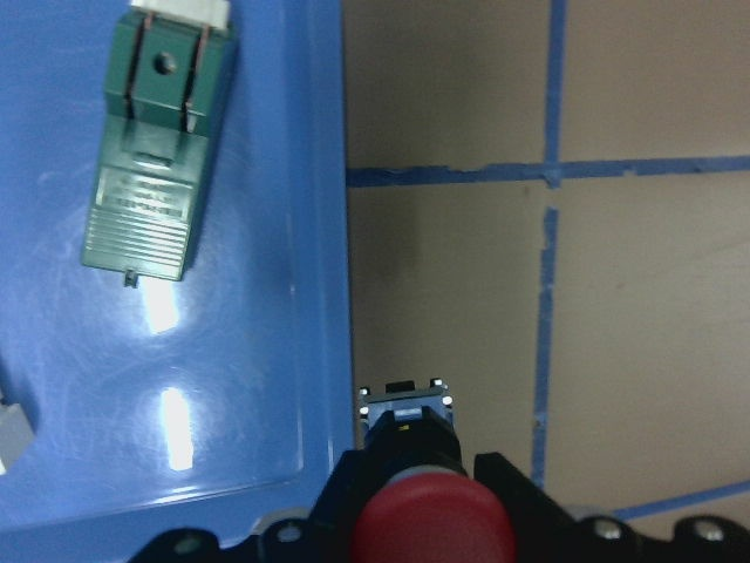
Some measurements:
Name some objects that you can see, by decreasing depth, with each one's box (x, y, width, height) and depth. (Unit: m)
blue plastic tray: [0, 0, 353, 563]; 0.290 m
white plastic part: [0, 403, 34, 72]; 0.259 m
green plastic connector: [82, 9, 155, 277]; 0.216 m

